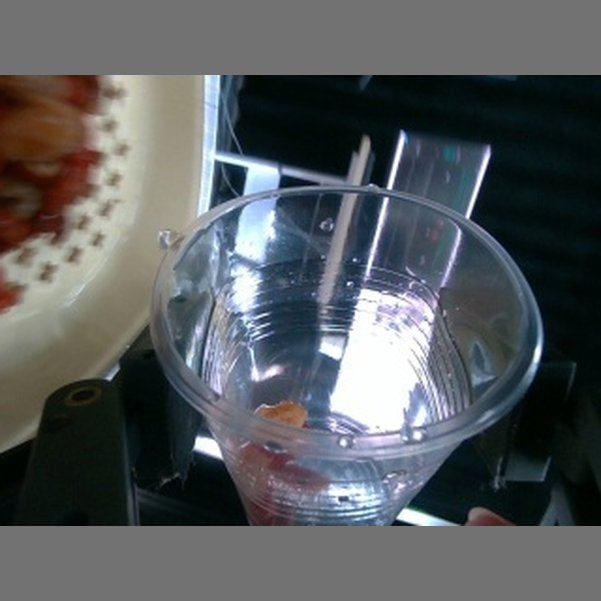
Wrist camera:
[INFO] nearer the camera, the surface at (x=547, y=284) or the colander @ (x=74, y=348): colander @ (x=74, y=348)
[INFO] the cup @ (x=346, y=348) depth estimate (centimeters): 14.2
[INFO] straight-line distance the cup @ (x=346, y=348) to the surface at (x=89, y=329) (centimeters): 8.9
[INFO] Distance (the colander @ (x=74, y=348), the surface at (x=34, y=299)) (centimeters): 2.0
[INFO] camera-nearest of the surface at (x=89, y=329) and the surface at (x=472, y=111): surface at (x=89, y=329)
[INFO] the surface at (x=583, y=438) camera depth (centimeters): 6.7
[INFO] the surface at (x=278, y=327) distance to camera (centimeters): 13.5
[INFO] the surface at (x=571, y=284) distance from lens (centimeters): 198.9
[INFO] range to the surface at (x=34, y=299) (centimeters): 12.2
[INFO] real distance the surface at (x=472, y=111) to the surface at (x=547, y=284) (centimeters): 88.8
